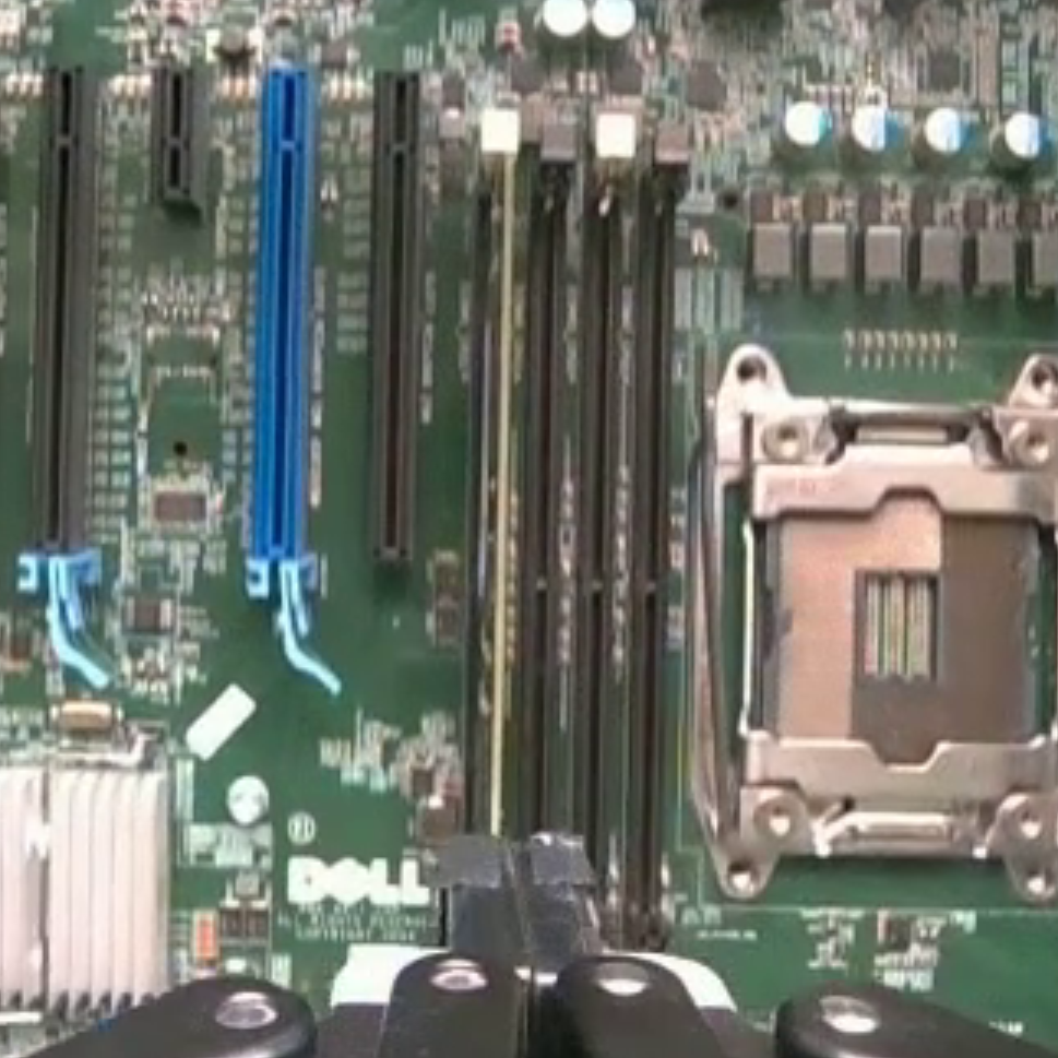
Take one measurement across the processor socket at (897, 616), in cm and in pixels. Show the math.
True size ≈ 8.4 cm
Edge pixels: (897, 404), (897, 856)
Size in the image = 856 − 404 = 452 px
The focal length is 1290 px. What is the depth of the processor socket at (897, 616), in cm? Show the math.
Distance from the camera = focal length × true size ÷ size in the image = 1290 × 8.4 ÷ 452 = 24.0 cm
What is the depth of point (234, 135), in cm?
24.5
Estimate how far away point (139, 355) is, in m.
0.24
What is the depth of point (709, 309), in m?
0.24
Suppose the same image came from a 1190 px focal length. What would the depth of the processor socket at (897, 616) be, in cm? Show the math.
Distance from the camera = focal length × true size ÷ size in the image = 1190 × 8.4 ÷ 452 = 22.1 cm
